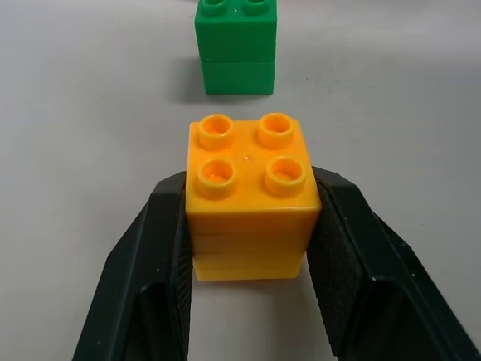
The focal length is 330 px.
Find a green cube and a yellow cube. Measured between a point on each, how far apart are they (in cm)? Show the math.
Green cube: at (238, 32), depth: about 12.3 cm
Yellow cube: at (250, 195), depth: about 7.6 cm
Offset across the image: about 5.7 cm
Depth offset = 12.3 - 7.6 = 4.7 cm
Total distance = sqrt(offset across the image^2 + depth offset^2) = sqrt(5.7^2 + 4.7^2) = 7.4 cm
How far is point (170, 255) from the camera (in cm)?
6.2
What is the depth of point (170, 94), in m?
0.153
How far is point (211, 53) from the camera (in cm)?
13.1
